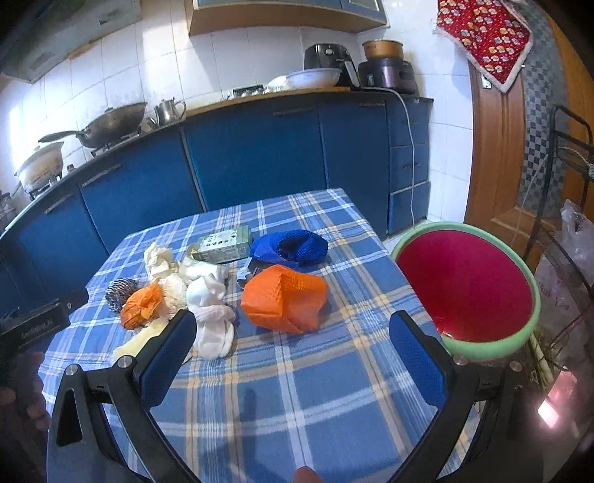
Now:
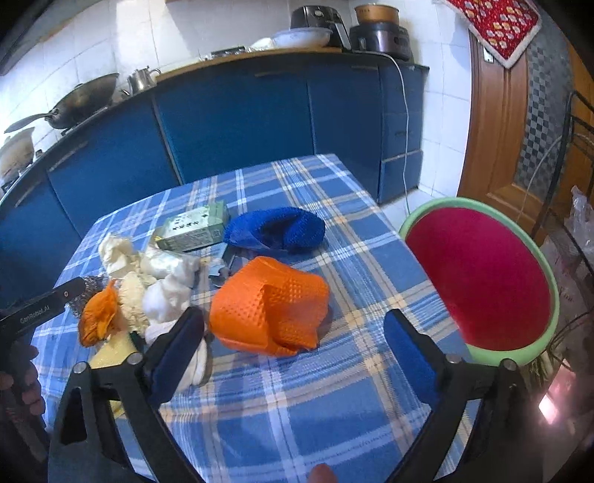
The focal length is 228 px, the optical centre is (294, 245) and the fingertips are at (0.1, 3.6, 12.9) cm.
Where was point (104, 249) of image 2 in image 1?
[150, 254]
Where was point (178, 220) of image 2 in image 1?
[210, 239]
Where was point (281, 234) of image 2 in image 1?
[294, 250]
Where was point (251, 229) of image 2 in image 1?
[271, 245]
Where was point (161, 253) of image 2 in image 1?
[197, 262]
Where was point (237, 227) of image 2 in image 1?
[260, 245]
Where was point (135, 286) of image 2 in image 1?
[178, 283]
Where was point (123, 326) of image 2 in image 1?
[164, 313]
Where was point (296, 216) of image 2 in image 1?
[305, 236]
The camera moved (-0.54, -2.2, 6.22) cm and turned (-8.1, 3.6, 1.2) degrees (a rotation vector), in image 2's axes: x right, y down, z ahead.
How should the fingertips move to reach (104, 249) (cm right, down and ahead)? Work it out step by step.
Match in image 1: (150, 254)
Lens distortion: too large to triangulate
Estimated depth ≈ 17.1 cm
Right of the camera ≈ -19.1 cm
Down from the camera ≈ 0.3 cm
From the fingertips = (right, down, depth) - fingertips = (-19.1, 0.3, 17.1) - (0.1, 3.6, 12.9) = (-19.2, -3.3, 4.2) cm
Between the fingers? no
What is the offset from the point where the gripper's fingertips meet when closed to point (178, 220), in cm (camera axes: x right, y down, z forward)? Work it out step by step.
Match in image 1: (210, 239)
Lens distortion: too large to triangulate
Estimated depth ≈ 25.0 cm
Right of the camera ≈ -14.1 cm
Down from the camera ≈ -3.0 cm
From the fingertips = (right, down, depth) - fingertips = (-14.1, -3.0, 25.0) - (0.1, 3.6, 12.9) = (-14.2, -6.6, 12.1) cm
Between the fingers? no
